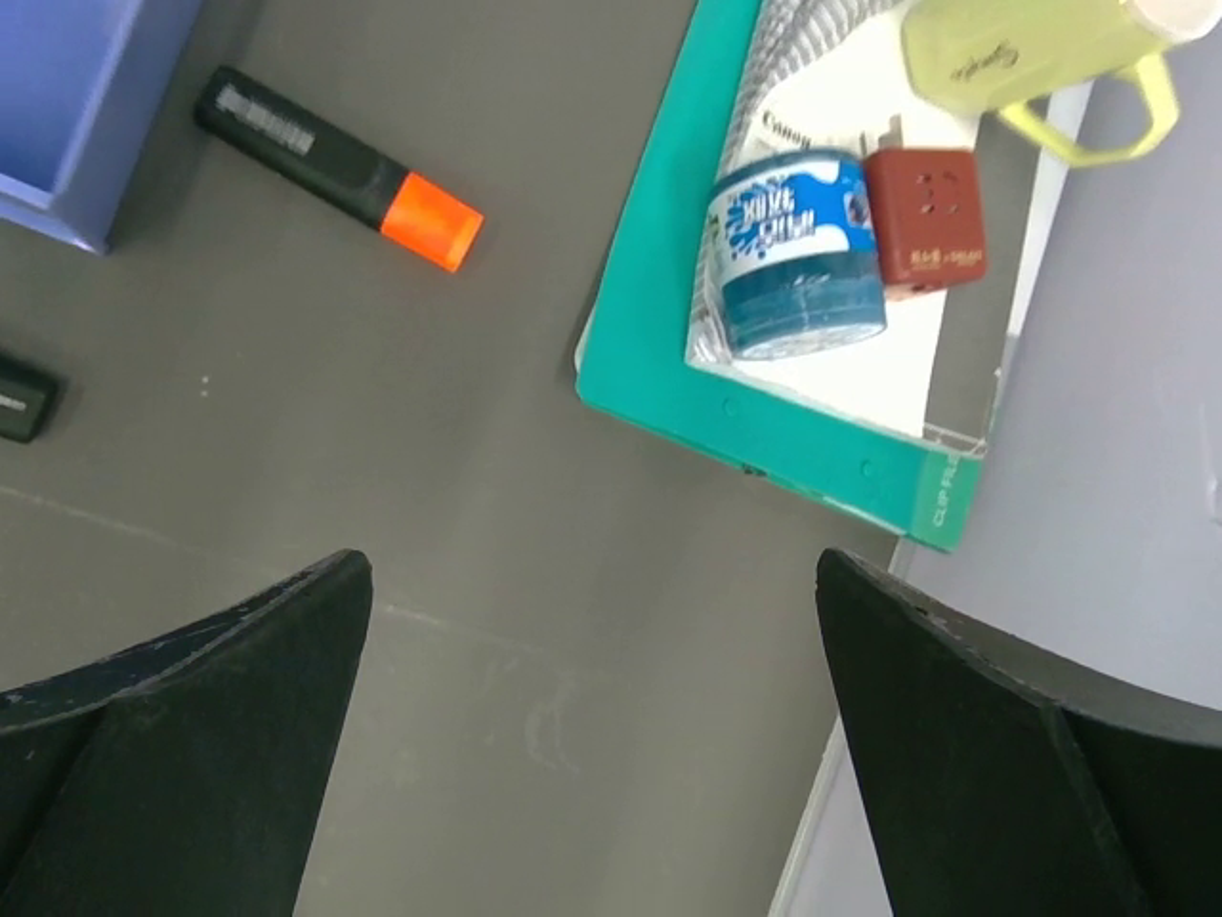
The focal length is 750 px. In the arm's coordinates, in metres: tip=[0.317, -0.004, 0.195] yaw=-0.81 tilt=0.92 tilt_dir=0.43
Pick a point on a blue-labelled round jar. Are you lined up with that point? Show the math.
Blue-labelled round jar: at (793, 230)
Where the gripper would land if it went straight down: (428, 503)
Error right in the picture ≈ 0.123 m
Error up in the picture ≈ 0.108 m
Picture right, in the arm's axes = (cos(yaw), sin(yaw)) = (cos(-0.81), sin(-0.81)) = (0.689, -0.724)
Picture up, in the arm's axes = (-sin(yaw), cos(yaw)) = (0.724, 0.689)
Move = error right * picture right + error up * picture up = 0.123 * (0.689, -0.724) + 0.108 * (0.724, 0.689) = (0.163, -0.015) m
New position = tip + move = (0.317, -0.004) + (0.163, -0.015) = (0.480, -0.019) m
Length of the move = sqrt(0.163^2 + (-0.015)^2) = 0.164 m
Lined up (within 0.02 m)? 0.164 >= 0.02, so no
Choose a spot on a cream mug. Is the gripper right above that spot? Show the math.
Cream mug: at (1032, 58)
Where the gripper would land if it went straight down: (428, 503)
Error right in the picture ≈ 0.239 m
Error up in the picture ≈ 0.193 m
Picture right, in the arm's axes = (cos(yaw), sin(yaw)) = (cos(-0.81), sin(-0.81)) = (0.689, -0.724)
Picture up, in the arm's axes = (-sin(yaw), cos(yaw)) = (0.724, 0.689)
Move = error right * picture right + error up * picture up = 0.239 * (0.689, -0.724) + 0.193 * (0.724, 0.689) = (0.304, -0.040) m
New position = tip + move = (0.317, -0.004) + (0.304, -0.040) = (0.621, -0.044) m
Length of the move = sqrt(0.304^2 + (-0.040)^2) = 0.307 m
Lined up (within 0.02 m)? 0.307 >= 0.02, so no
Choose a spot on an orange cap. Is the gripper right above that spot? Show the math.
Orange cap: at (432, 222)
Where the gripper would land if it went straight down: (428, 503)
Error right in the picture ≈ -0.003 m
Error up in the picture ≈ 0.111 m
Picture right, in the arm's axes = (cos(yaw), sin(yaw)) = (cos(-0.81), sin(-0.81)) = (0.689, -0.724)
Picture up, in the arm's axes = (-sin(yaw), cos(yaw)) = (0.724, 0.689)
Move = error right * picture right + error up * picture up = -0.003 * (0.689, -0.724) + 0.111 * (0.724, 0.689) = (0.078, 0.079) m
New position = tip + move = (0.317, -0.004) + (0.078, 0.079) = (0.395, 0.075) m
Length of the move = sqrt(0.078^2 + 0.079^2) = 0.111 m
Lined up (within 0.02 m)? 0.111 >= 0.02, so no
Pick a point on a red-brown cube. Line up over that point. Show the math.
Red-brown cube: at (927, 216)
Where the gripper would land if it went straight down: (428, 503)
Error right in the picture ≈ 0.192 m
Error up in the picture ≈ 0.122 m
Picture right, in the arm's axes = (cos(yaw), sin(yaw)) = (cos(-0.81), sin(-0.81)) = (0.689, -0.724)
Picture up, in the arm's axes = (-sin(yaw), cos(yaw)) = (0.724, 0.689)
Move = error right * picture right + error up * picture up = 0.192 * (0.689, -0.724) + 0.122 * (0.724, 0.689) = (0.221, -0.055) m
New position = tip + move = (0.317, -0.004) + (0.221, -0.055) = (0.538, -0.059) m
Length of the move = sqrt(0.221^2 + (-0.055)^2) = 0.228 m
Already lined up (within 0.02 m)? 0.228 >= 0.02, so no
